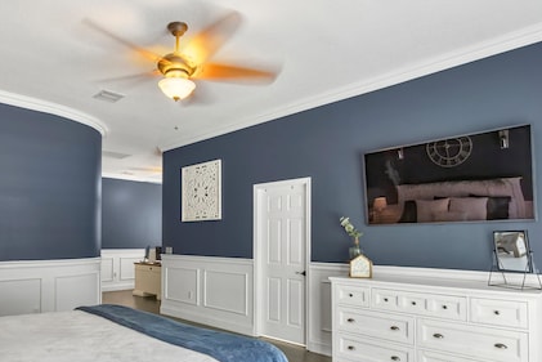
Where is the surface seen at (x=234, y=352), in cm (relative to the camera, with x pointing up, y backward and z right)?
(-90, -204, -19)

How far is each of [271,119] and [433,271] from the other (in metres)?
2.65

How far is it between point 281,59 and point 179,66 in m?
1.12

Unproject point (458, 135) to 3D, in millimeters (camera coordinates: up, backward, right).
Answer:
(376, -3794, 1604)

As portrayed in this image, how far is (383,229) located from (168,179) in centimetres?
386

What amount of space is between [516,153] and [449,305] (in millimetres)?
1318

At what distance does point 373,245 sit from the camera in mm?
4232

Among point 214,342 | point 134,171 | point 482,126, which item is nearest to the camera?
point 214,342

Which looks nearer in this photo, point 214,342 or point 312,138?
point 214,342

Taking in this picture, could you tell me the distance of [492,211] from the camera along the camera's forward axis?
141 inches

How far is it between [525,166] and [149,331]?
3115mm

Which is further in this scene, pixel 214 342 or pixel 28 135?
pixel 28 135

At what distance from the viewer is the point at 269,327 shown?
199 inches

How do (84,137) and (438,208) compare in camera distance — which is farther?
(84,137)

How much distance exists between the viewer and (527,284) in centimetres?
338

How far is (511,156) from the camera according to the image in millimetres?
3528

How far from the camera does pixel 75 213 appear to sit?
4.97 metres

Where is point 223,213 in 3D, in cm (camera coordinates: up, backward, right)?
(-47, -571, -70)

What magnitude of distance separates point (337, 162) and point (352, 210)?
1.85 feet

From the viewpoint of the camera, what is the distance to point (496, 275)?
352 centimetres

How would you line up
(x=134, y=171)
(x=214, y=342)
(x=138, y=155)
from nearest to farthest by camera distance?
(x=214, y=342) → (x=138, y=155) → (x=134, y=171)

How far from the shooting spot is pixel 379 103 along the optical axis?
4388 mm

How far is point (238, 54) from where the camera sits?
363 cm
